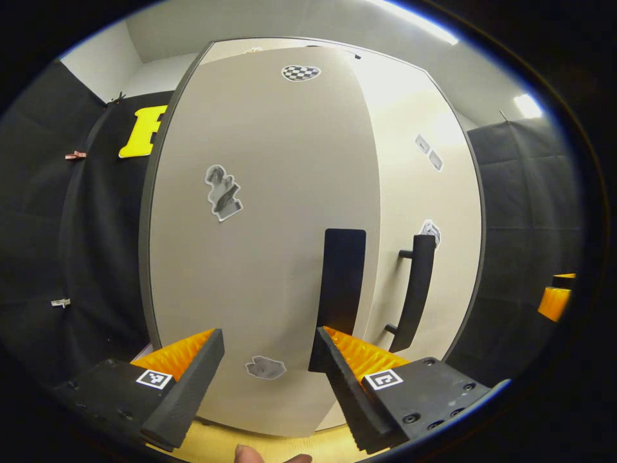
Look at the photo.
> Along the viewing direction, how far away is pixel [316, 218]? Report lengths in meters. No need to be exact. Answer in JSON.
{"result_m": 0.20}
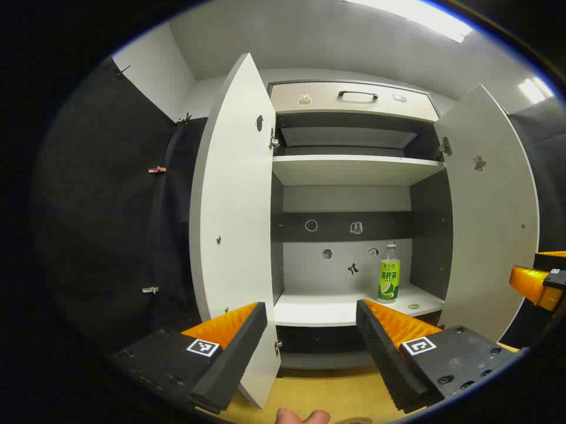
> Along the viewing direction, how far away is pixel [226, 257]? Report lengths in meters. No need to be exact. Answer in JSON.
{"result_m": 0.22}
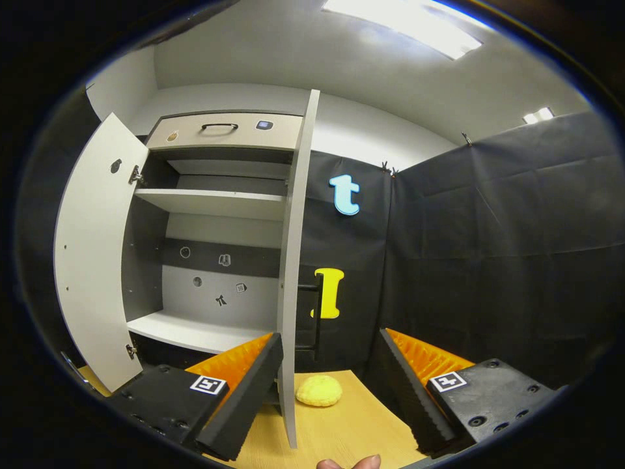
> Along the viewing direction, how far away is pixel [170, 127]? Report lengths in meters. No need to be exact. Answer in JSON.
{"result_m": 0.47}
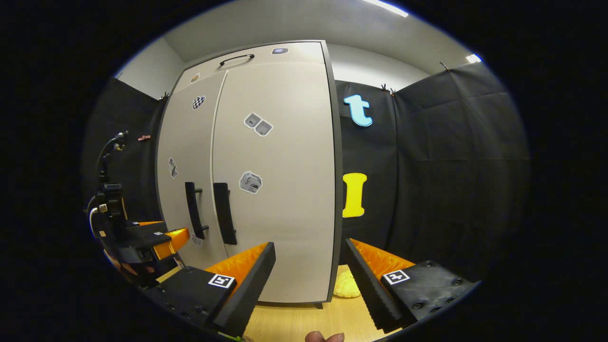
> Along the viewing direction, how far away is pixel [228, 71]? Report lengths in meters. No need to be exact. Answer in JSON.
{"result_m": 0.30}
